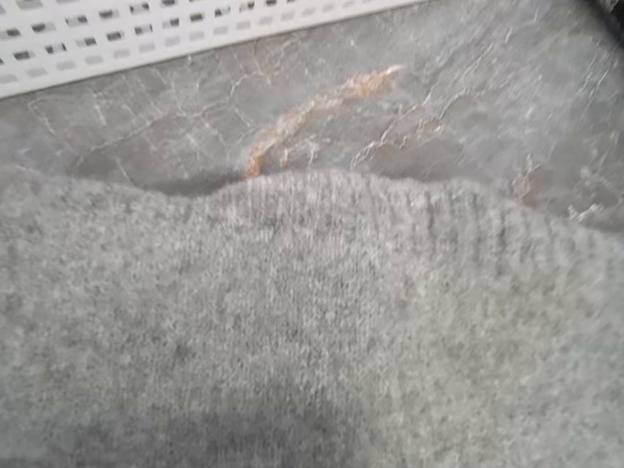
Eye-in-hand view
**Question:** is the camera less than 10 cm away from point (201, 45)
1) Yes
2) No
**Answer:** 2) No

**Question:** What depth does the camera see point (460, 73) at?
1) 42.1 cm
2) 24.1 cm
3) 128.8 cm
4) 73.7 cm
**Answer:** 2) 24.1 cm

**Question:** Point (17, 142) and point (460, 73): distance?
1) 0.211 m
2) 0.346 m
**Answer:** 1) 0.211 m

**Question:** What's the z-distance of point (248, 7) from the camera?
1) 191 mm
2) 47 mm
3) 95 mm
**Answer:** 1) 191 mm

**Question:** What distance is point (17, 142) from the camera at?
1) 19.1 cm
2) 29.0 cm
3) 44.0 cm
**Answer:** 1) 19.1 cm

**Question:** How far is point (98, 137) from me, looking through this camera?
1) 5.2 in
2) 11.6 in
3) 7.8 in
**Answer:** 3) 7.8 in

